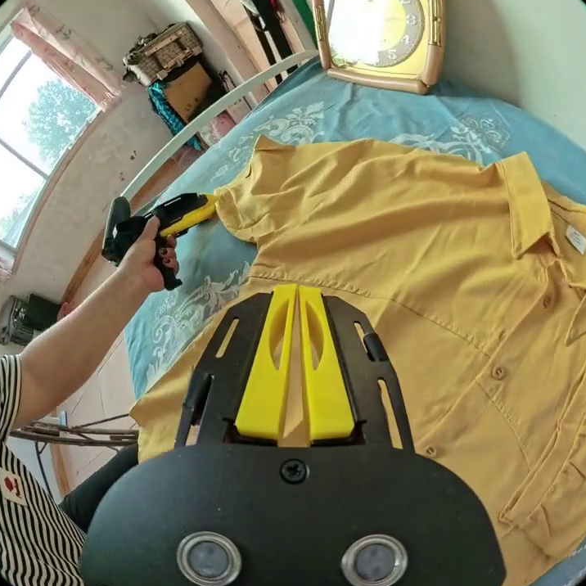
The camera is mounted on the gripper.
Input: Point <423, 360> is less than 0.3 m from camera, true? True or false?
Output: True.
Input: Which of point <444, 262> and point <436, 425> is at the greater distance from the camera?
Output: Point <444, 262>.
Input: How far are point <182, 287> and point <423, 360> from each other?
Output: 0.363 m.
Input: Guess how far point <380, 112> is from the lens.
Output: 0.329 m.
